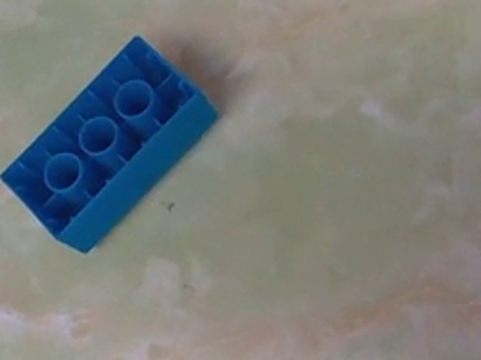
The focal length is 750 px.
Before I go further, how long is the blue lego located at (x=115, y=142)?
65 millimeters
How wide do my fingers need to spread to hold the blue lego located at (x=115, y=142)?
37 millimeters
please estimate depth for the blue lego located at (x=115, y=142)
234 millimeters
